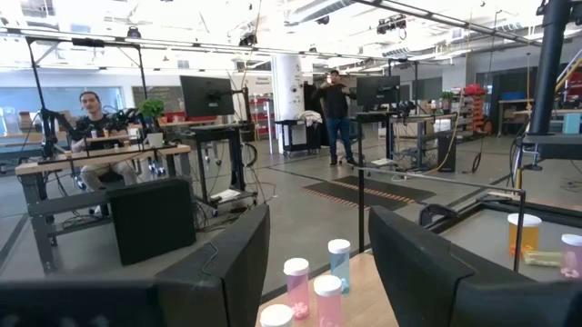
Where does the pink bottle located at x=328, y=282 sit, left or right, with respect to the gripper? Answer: Hmm, right.
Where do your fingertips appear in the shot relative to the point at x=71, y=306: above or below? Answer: The fingertips appear above the point at x=71, y=306 in the shot.
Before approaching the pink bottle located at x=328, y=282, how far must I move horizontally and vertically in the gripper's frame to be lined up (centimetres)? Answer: The sideways and vertical offset from the gripper's axis to the pink bottle located at x=328, y=282 is 2.3 cm to the right and 14.9 cm down.
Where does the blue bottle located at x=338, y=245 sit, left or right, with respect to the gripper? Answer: Hmm, right.
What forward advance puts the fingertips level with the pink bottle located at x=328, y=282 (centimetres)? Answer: 13.4 cm along the approach axis.
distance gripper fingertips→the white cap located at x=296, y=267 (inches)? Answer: About 8.9 in from the white cap located at x=296, y=267.
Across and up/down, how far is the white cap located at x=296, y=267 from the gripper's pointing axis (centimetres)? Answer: The in-plane displacement from the gripper axis to the white cap located at x=296, y=267 amounts to 0.8 cm to the left and 15.5 cm down.
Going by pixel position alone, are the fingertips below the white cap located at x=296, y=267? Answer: No.
